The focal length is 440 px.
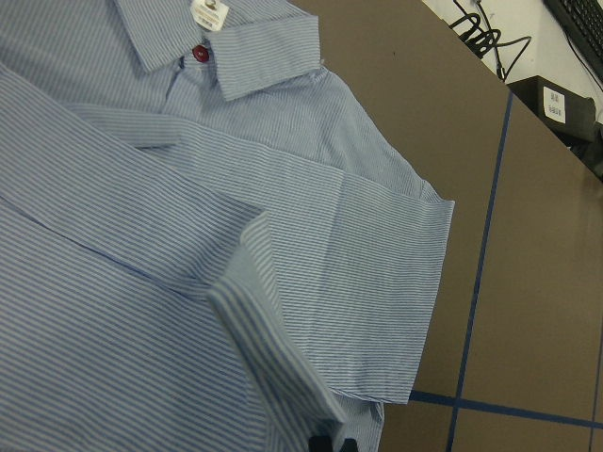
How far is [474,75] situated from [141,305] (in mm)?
464

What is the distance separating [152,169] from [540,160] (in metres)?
0.56

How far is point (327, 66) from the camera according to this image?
38.8 centimetres

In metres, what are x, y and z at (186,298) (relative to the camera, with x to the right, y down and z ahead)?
(-0.078, 0.047, 0.297)

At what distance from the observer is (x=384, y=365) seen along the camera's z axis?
0.38 metres

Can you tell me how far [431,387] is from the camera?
0.46 meters

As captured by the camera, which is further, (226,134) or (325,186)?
(325,186)

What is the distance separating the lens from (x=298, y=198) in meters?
0.36

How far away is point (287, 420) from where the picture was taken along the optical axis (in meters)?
0.17

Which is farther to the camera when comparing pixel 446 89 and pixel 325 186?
pixel 446 89

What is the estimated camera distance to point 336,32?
15.61 inches

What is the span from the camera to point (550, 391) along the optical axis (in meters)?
0.63

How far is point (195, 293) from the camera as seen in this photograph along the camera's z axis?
0.30 metres

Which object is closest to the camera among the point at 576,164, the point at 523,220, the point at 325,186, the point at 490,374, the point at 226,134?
the point at 226,134

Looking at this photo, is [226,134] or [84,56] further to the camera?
[226,134]

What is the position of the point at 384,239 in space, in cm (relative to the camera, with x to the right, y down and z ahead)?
(8.0, 1.1, 42.1)

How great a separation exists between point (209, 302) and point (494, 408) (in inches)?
19.26

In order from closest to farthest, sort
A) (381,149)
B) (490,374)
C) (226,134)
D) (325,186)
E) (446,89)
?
(226,134) < (325,186) < (381,149) < (446,89) < (490,374)

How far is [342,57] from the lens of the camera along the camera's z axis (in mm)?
400

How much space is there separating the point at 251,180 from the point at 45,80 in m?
0.14

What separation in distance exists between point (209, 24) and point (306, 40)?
8.1cm

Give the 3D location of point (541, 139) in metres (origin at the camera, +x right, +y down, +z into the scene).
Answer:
(0.346, -0.128, 0.632)

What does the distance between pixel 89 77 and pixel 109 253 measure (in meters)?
0.11
